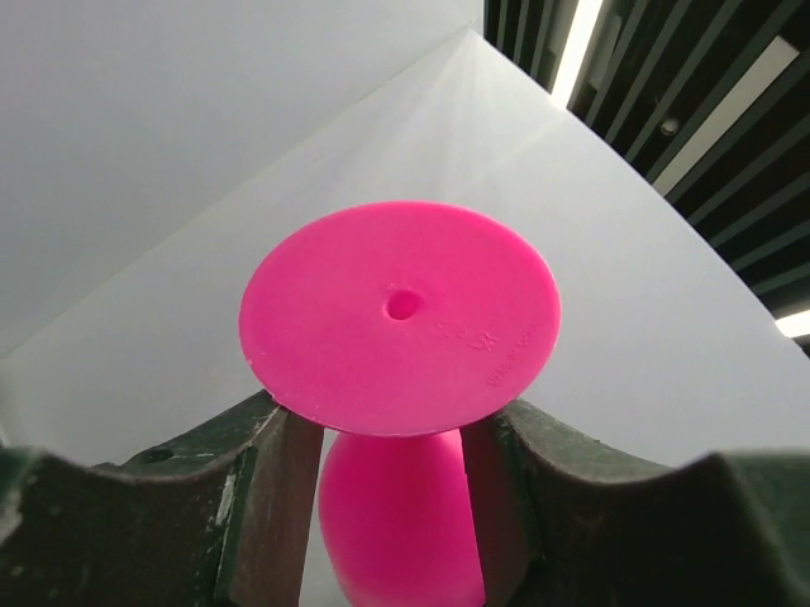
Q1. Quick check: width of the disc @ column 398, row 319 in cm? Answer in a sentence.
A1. That'd be about 6.9 cm.

